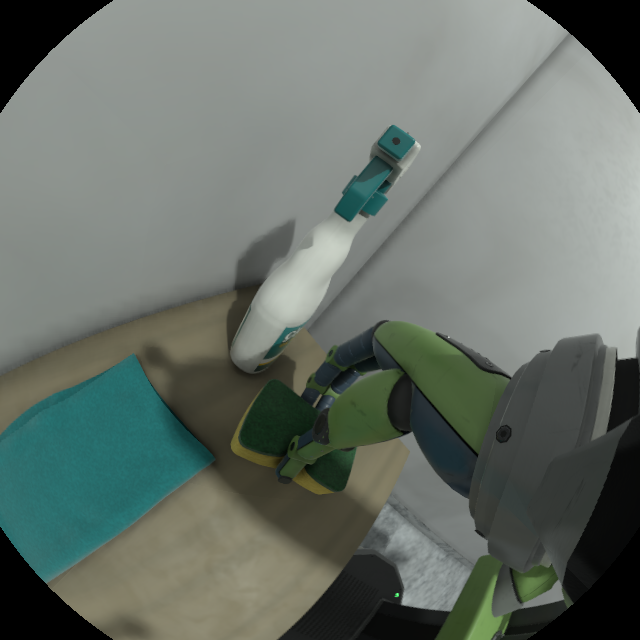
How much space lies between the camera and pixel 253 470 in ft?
0.61

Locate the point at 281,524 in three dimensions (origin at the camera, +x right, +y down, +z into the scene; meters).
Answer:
(-0.038, 0.201, 0.160)

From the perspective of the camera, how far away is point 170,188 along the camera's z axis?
13.3 centimetres

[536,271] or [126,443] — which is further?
[536,271]

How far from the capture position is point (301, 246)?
18.2 centimetres

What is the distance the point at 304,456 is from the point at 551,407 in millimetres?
136

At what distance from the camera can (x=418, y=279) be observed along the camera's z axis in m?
0.63

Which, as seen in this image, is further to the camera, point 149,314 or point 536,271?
point 536,271

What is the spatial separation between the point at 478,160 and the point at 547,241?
0.29 meters

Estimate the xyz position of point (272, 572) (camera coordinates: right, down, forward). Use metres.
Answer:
(-0.045, 0.238, 0.117)

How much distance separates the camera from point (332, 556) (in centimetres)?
15.2

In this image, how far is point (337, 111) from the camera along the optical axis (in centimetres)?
16.4

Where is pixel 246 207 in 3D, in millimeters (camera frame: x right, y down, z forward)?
(-77, -118, 213)

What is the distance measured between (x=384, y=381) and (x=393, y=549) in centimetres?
149.8

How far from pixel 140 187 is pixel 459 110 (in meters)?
0.52

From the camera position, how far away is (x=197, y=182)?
0.15m

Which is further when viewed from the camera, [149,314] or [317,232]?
[149,314]

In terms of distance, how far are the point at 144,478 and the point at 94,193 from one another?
8.59 inches

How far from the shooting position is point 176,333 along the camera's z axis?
23.0 centimetres

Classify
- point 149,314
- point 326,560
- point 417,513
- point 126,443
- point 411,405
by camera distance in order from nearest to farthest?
point 411,405
point 126,443
point 326,560
point 149,314
point 417,513

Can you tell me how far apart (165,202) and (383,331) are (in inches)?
7.45

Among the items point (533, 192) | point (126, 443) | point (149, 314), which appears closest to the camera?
point (126, 443)

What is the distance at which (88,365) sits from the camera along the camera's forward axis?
14.3 centimetres
